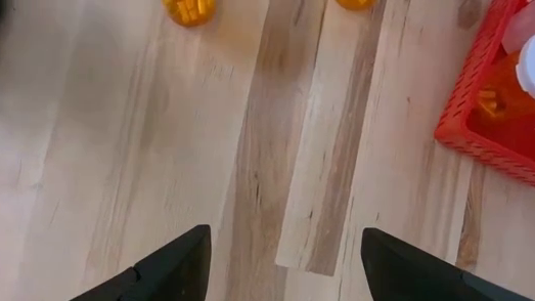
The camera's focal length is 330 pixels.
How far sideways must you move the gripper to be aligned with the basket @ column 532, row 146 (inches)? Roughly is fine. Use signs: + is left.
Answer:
-8
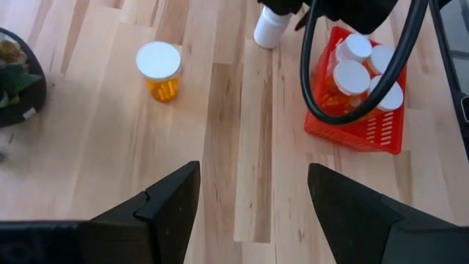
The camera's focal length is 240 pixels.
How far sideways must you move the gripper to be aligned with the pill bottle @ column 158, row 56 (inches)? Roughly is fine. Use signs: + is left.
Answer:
4
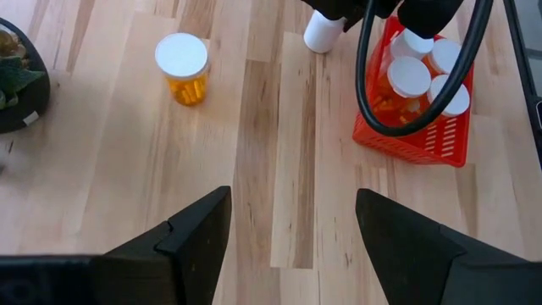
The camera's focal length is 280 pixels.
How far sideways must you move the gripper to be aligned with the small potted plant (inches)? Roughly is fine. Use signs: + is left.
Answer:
8
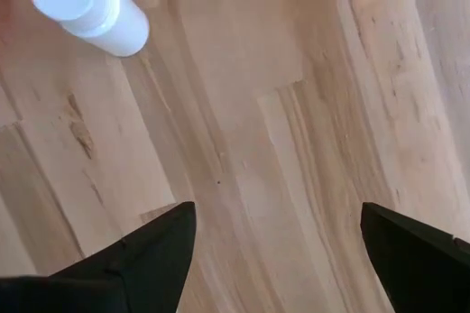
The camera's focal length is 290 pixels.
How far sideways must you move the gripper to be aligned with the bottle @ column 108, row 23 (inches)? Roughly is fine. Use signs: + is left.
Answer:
4
